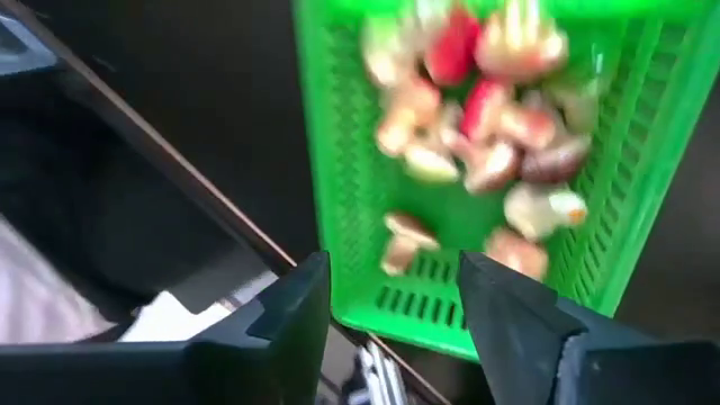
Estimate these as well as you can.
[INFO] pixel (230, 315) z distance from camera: 0.067 metres
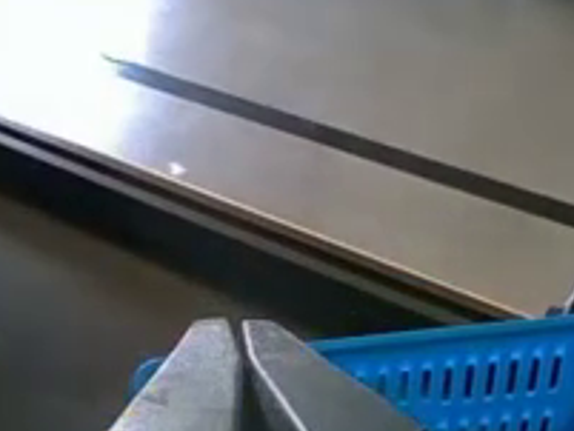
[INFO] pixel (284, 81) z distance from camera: 2.310 metres
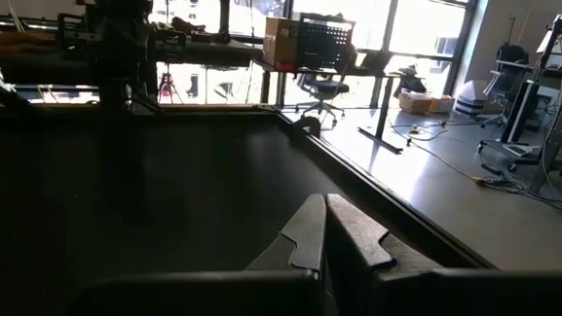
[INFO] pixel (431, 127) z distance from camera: 4.257 metres
